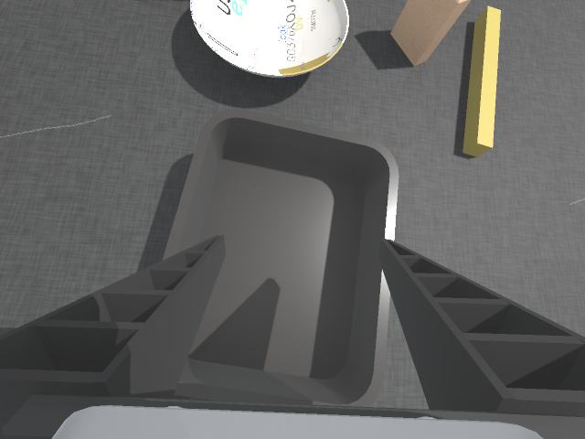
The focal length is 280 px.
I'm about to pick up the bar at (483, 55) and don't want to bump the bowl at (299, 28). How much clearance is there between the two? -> 11 centimeters.
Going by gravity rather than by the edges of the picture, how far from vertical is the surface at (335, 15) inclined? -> 41 degrees.
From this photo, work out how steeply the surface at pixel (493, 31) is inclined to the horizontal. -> 0 degrees.
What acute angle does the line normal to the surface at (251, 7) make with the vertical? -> 38 degrees.
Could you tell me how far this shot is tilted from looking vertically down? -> 16 degrees.
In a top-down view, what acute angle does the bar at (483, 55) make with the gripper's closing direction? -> 77 degrees.
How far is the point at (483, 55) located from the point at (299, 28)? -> 14 centimeters.
